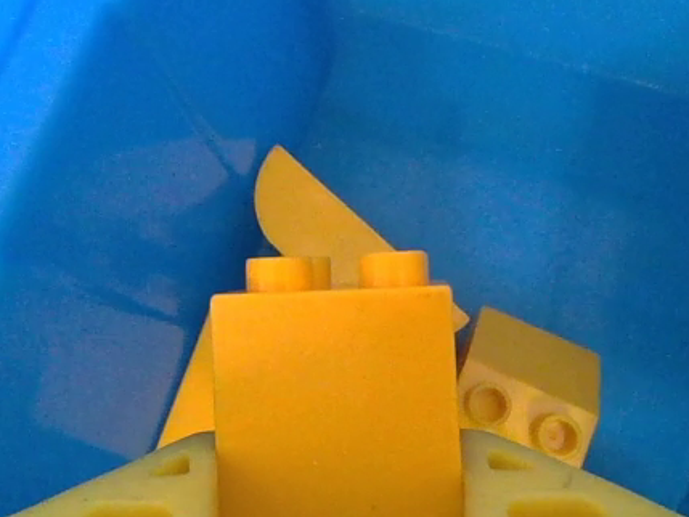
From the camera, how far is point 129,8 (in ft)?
0.279

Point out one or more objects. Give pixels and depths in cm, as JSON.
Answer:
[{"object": "orange-yellow brick", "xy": [334, 424], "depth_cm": 7.9}]

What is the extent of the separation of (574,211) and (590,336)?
1.41 inches

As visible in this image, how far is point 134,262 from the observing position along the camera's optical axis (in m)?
0.109

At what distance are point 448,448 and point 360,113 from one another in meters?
0.132

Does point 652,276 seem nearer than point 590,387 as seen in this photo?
No

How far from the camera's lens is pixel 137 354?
120 mm

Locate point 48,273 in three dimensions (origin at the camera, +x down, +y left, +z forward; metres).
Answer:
(0.002, 0.041, 0.087)

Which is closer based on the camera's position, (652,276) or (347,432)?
(347,432)

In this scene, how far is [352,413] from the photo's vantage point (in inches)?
3.09

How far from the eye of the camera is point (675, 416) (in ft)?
0.541

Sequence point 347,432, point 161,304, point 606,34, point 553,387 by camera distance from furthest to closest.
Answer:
1. point 606,34
2. point 553,387
3. point 161,304
4. point 347,432

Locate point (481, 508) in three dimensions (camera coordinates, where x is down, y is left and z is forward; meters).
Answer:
(0.028, -0.015, 0.070)

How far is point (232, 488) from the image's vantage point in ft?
0.247

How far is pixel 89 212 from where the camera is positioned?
0.301 ft

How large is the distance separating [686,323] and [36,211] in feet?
0.530

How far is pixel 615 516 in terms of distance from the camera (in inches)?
2.67

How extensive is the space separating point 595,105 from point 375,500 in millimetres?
149
